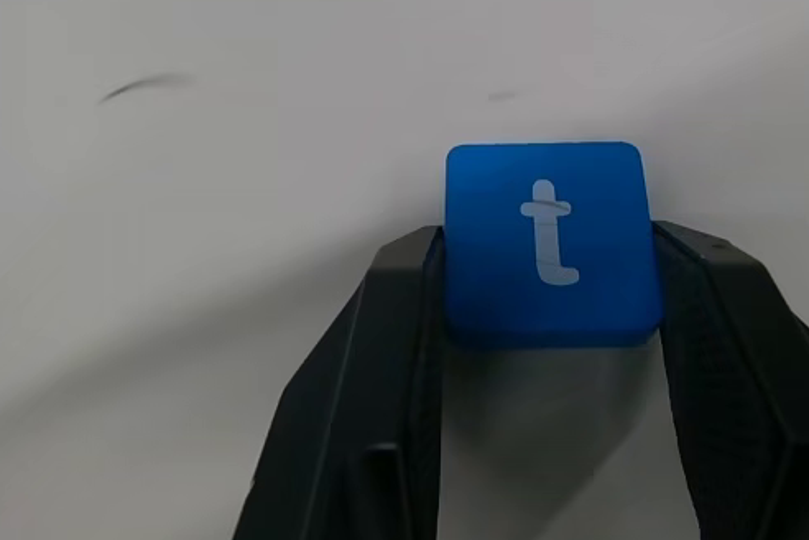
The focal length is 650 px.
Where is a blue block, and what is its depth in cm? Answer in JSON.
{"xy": [548, 228], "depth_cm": 9.5}
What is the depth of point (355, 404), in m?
0.06
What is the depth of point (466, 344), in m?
0.09
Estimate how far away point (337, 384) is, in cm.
6.4
